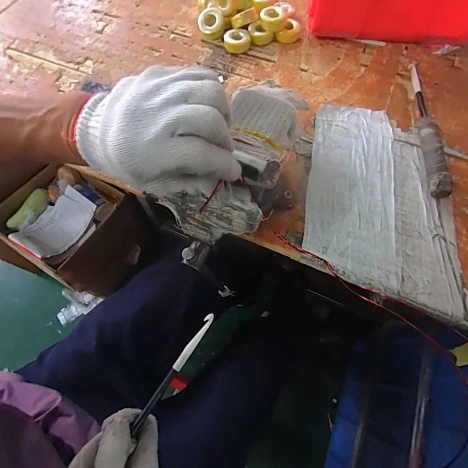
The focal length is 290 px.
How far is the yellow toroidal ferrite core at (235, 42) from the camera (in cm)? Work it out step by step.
Opposite edges: (223, 41), (250, 41)
Physical size across the line of sight: about 5.2 cm
Size in pixels = 250 - 223 = 27 px
Distance = focal length * physical size / size in pixels = 290 * 5.2 / 27 = 55.9 cm
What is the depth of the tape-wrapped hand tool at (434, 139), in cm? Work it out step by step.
Opposite edges: (413, 63), (442, 198)
Physical size across the line of sight: about 21.3 cm
Size in pixels = sqrt((442 - 413)^2 + (198 - 63)^2) = 138 px
Distance = focal length * physical size / size in pixels = 290 * 21.3 / 138 = 44.8 cm
